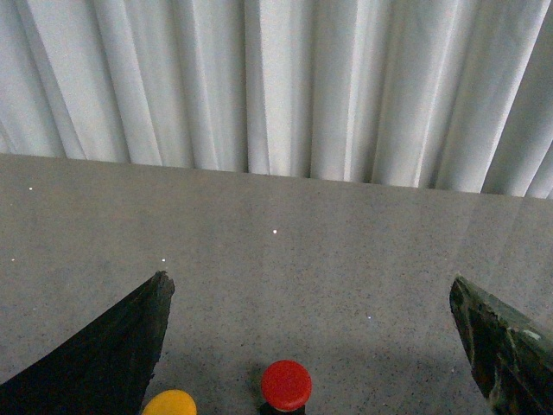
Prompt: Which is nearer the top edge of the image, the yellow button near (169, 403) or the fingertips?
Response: The fingertips are closer to the top edge than the yellow button near (169, 403).

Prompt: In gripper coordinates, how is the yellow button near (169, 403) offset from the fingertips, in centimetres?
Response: In gripper coordinates, the offset from the fingertips to the yellow button near (169, 403) is 8.4 centimetres left, 16.8 centimetres down and 6.5 centimetres forward.

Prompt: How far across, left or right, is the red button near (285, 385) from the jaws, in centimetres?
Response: Roughly 0.2 centimetres left for the red button near (285, 385).

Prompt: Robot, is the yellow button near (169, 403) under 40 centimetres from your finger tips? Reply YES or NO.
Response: YES

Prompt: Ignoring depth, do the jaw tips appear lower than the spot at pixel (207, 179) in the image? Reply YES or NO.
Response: YES.

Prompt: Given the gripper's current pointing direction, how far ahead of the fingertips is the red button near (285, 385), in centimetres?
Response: About 7.6 centimetres, forward only.

